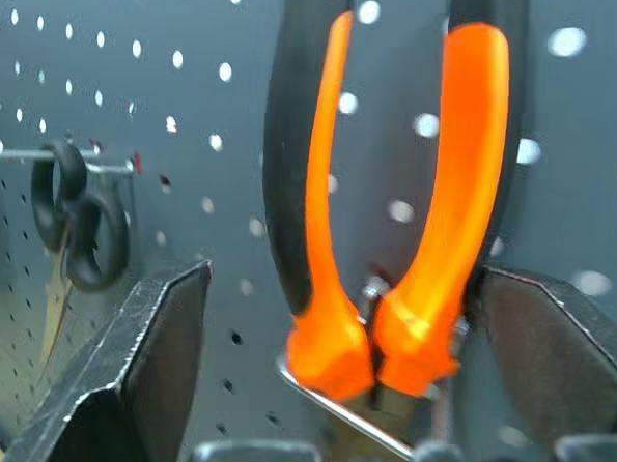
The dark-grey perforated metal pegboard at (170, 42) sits 15 cm from the camera.
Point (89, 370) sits 6 cm from the camera.
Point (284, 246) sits 10 cm from the camera.
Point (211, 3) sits 14 cm from the camera.
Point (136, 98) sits 17 cm from the camera.
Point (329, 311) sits 10 cm from the camera.
